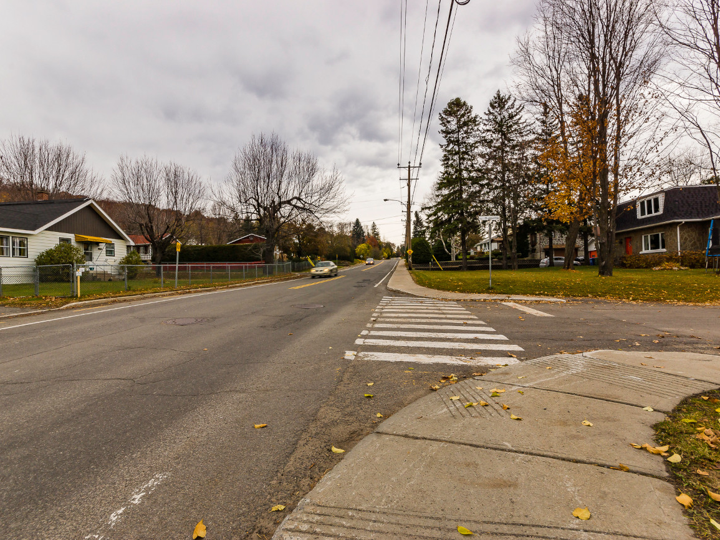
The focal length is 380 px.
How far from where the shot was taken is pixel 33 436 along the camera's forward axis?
11.2 ft

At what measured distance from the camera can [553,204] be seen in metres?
24.1

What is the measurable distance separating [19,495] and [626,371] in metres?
6.41

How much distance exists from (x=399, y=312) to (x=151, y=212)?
30047mm

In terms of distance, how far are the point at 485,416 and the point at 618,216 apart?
39.4 m

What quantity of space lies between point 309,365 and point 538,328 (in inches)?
229

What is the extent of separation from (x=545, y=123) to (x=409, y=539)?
31.4m

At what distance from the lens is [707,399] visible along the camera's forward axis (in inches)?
159

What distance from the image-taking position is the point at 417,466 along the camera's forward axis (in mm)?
2899

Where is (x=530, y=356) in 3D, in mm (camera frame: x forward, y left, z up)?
(6331, -2810, -1433)

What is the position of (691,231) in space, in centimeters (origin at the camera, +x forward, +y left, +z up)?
(3026, -2574, 299)

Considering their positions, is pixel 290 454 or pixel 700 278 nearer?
pixel 290 454

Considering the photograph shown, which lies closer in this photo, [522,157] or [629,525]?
[629,525]

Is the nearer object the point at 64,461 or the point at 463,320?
the point at 64,461

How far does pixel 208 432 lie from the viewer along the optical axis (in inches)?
140

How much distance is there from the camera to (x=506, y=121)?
119ft

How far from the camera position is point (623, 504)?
7.92ft

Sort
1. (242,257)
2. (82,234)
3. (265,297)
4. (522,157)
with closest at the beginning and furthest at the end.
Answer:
(265,297)
(82,234)
(522,157)
(242,257)

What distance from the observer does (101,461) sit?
3012 mm

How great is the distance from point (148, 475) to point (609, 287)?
18315 mm

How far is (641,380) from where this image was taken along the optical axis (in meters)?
4.73

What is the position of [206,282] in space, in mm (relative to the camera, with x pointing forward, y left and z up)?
(25187, 10369, -858)

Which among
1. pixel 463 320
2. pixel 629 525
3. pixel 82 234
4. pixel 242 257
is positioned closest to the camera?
pixel 629 525
